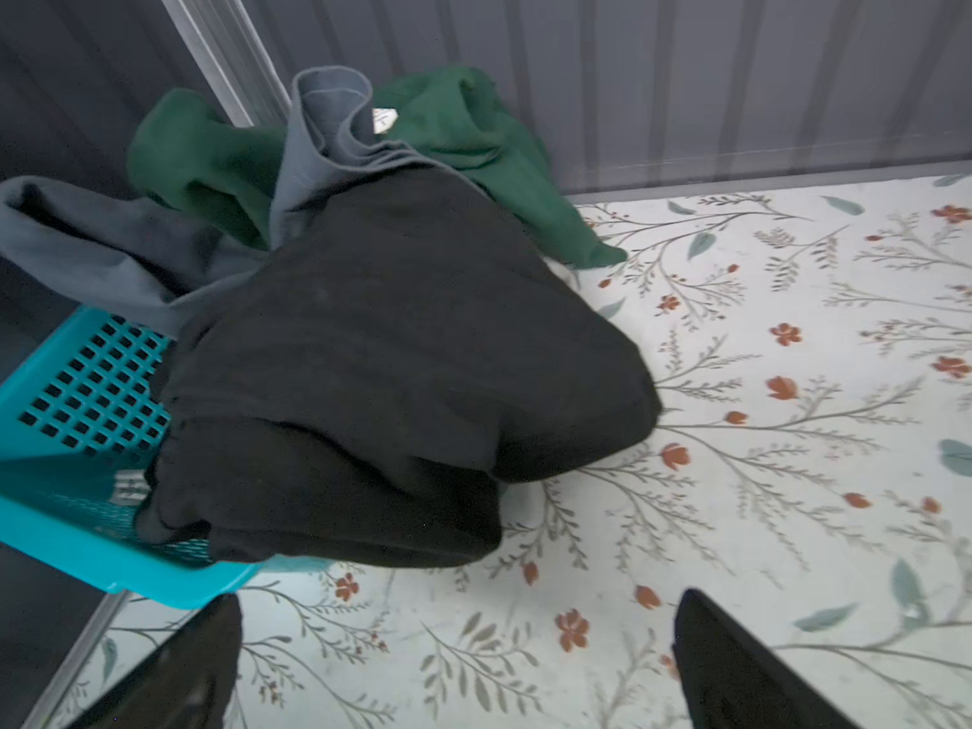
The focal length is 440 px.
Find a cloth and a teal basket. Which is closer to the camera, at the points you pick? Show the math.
Cloth: at (405, 363), depth ≈ 16.7 cm
Teal basket: at (68, 425), depth ≈ 30.5 cm
Comparison: 16.7 < 30.5
Closer: cloth
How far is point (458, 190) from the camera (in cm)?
21.6
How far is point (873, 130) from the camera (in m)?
0.343
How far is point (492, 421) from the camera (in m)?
0.201
